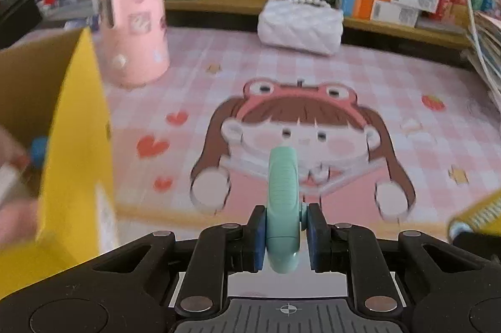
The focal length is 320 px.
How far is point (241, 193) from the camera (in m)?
0.259
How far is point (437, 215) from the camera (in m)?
0.261
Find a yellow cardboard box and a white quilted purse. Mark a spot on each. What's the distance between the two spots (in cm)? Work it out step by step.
Yellow cardboard box: at (39, 88), depth ≈ 22.3 cm
White quilted purse: at (296, 23), depth ≈ 42.3 cm
Offset in the image plane ≈ 26.9 cm
Depth offset = 42.3 - 22.3 = 20.0 cm
Straight-line distance = √(offset in the image plane² + depth offset²) = √(26.9² + 20.0²) = 33.5 cm
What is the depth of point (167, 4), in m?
0.490
